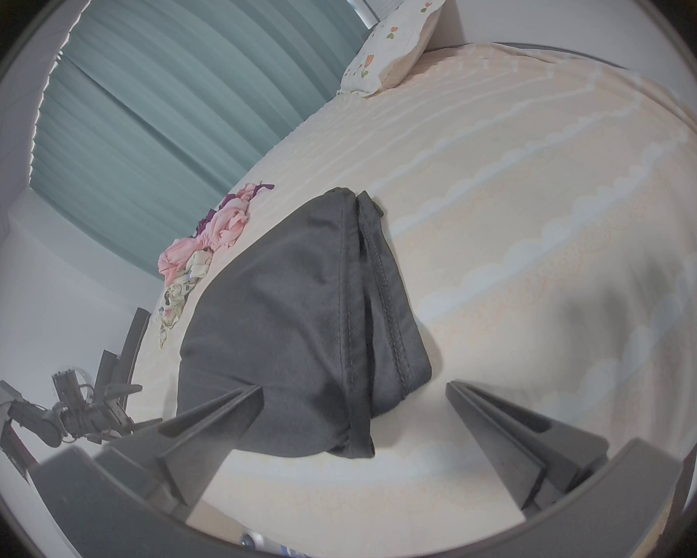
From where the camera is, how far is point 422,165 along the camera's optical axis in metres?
0.184

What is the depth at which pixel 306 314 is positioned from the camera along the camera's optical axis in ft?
0.457

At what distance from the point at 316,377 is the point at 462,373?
0.079 metres

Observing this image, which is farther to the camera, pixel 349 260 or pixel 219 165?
pixel 219 165

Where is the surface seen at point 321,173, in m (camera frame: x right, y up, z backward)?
(-0.045, 0.179, -0.321)

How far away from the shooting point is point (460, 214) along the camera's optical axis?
0.434 ft

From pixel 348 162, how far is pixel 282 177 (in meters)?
0.253

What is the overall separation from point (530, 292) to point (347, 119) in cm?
54.4

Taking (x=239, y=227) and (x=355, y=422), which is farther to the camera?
(x=239, y=227)

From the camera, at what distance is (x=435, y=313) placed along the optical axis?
0.110 metres

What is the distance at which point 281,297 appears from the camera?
16.1cm

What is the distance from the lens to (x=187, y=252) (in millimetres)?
485

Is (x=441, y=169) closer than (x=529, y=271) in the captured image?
No

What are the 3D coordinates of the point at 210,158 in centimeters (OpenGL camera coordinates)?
(-108.2, 95.3, -127.1)

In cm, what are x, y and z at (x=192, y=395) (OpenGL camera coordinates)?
(-16.0, -11.8, -15.7)

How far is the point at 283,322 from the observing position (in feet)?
0.477

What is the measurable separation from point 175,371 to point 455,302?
0.510 meters

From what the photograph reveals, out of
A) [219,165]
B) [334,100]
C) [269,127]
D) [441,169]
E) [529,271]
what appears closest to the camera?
[529,271]

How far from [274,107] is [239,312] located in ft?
5.220

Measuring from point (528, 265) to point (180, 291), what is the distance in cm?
68.4

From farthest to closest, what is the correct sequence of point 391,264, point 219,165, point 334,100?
point 219,165
point 334,100
point 391,264

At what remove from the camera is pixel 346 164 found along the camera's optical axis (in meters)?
0.285

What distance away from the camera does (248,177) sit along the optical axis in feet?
3.090
